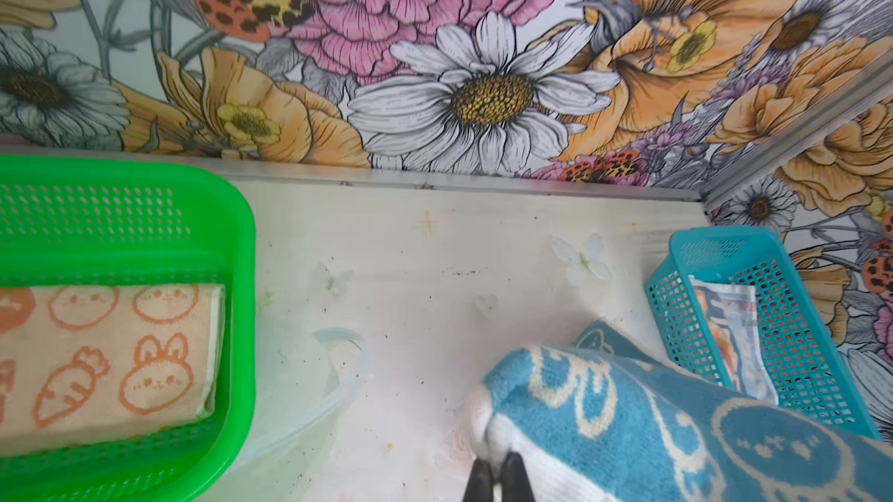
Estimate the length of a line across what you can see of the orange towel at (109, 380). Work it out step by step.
True span ~ 12.7 cm
Opposite edges: (108, 286), (111, 441)
Span in the image = sqrt((111 - 108)**2 + (441 - 286)**2) = 155 px
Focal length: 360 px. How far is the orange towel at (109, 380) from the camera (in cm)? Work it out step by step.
Distance = focal length * true span / span in the image = 360 * 12.7 / 155 = 29.5 cm
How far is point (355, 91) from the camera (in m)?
0.411
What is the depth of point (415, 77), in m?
0.411
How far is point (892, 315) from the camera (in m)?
0.556
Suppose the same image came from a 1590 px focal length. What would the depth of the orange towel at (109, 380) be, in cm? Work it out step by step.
Distance = focal length * true span / span in the image = 1590 * 12.7 / 155 = 130.3 cm
